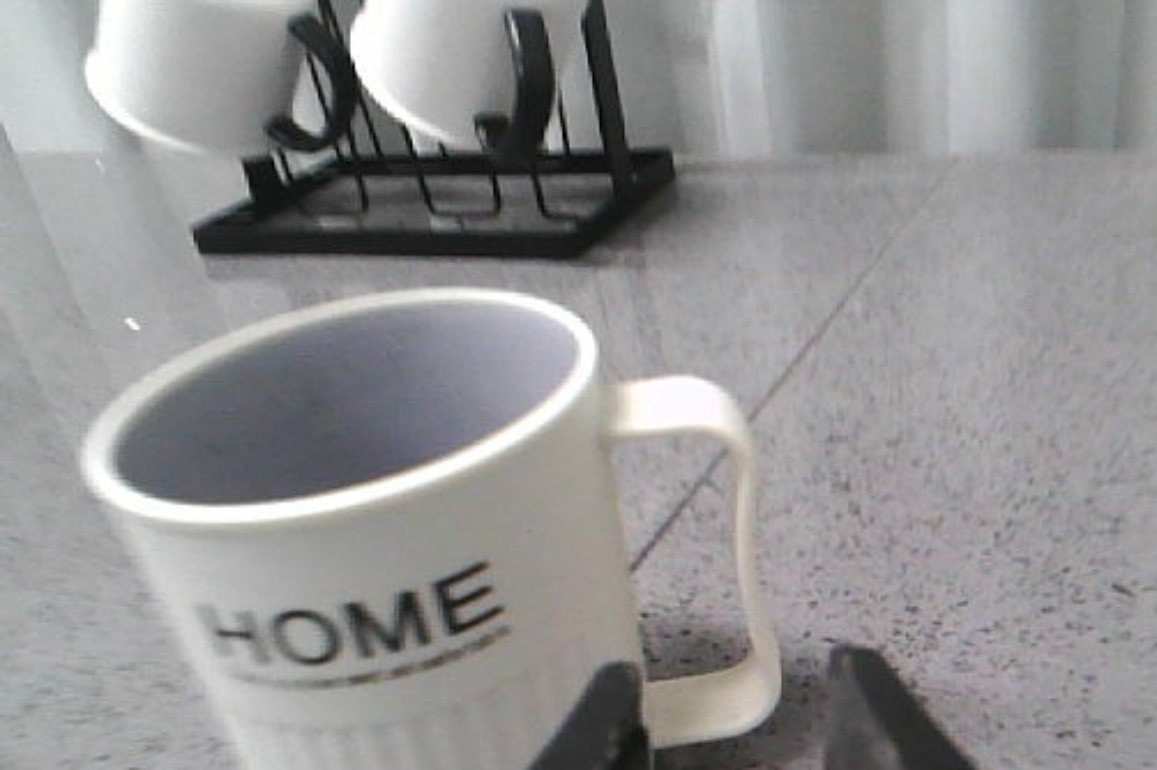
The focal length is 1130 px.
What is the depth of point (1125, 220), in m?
0.49
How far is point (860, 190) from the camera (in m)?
0.57
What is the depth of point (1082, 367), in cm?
37.4
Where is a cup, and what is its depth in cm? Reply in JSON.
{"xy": [356, 492], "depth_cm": 15.5}
